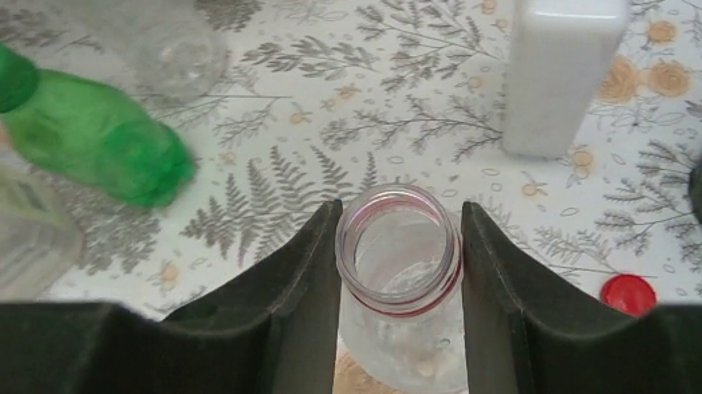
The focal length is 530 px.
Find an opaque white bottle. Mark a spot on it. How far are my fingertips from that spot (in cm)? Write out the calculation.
Where the fingertips would meet: at (404, 215), depth ≈ 14.9 cm
Opaque white bottle: at (574, 4), depth ≈ 21.6 cm
Ahead = object depth − fingertip depth = 21.6 − 14.9 = 6.7 cm
Right of the fingertips ≈ 6.9 cm
Down from the fingertips ≈ -7.8 cm
Total distance = √(ahead² + right² + down²) = √(6.7² + 6.9² + (-7.8)²) = 12.4 cm
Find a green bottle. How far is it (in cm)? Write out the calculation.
Pixel: (77, 127)
Opposite edges: (60, 173), (97, 83)
Size in pixels = √((97 − 60)² + (173 − 83)²) = 97 px
True size ≈ 5.6 cm
Depth = focal length × true size / size in pixels = 530 × 5.6 / 97 = 30.6 cm
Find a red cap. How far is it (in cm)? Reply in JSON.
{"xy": [627, 292], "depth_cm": 31.8}
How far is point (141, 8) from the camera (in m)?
0.316
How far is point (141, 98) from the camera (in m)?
0.417
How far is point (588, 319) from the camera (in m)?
0.070
